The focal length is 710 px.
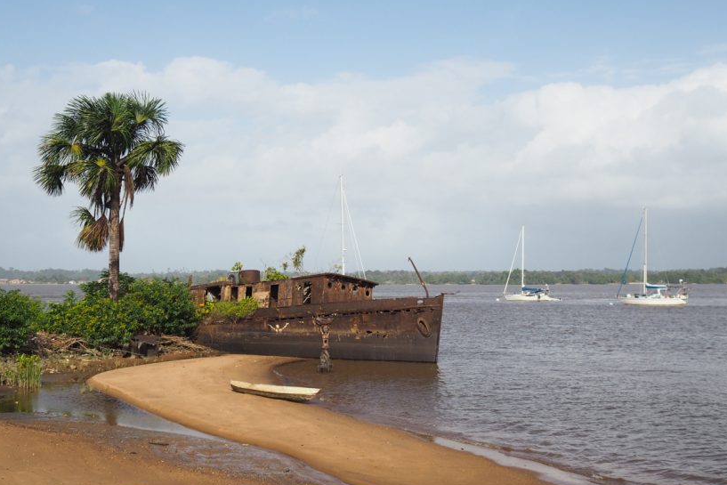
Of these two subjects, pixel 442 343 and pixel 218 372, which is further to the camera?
pixel 442 343

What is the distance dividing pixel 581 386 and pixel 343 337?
1051 cm

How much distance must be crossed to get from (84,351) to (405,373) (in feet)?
42.8

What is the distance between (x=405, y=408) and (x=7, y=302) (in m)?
14.7

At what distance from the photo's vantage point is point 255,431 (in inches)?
672

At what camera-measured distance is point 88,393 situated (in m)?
21.8

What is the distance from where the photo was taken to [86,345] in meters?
29.5

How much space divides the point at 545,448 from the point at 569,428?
102 inches

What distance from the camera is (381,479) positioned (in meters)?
13.6

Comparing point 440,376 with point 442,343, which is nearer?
point 440,376

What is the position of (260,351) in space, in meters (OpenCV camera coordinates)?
(-4.81, 5.07, 33.33)

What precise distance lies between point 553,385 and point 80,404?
17.0 metres

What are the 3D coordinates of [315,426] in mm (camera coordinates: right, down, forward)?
(-1183, 4543, 17594)

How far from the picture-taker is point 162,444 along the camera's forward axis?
1513cm

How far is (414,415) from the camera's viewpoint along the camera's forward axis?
2125 cm

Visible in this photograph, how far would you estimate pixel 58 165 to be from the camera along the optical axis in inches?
1255

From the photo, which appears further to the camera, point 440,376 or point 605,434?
point 440,376

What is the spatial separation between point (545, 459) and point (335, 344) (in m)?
16.8

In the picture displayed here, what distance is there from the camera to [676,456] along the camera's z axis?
16.8 metres

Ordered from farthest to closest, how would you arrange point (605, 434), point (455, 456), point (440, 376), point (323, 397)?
point (440, 376) → point (323, 397) → point (605, 434) → point (455, 456)

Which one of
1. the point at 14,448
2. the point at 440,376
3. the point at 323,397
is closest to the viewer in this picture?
the point at 14,448

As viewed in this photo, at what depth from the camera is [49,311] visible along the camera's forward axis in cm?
3057

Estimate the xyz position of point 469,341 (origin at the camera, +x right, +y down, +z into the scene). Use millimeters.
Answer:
(6955, 6498, 46723)
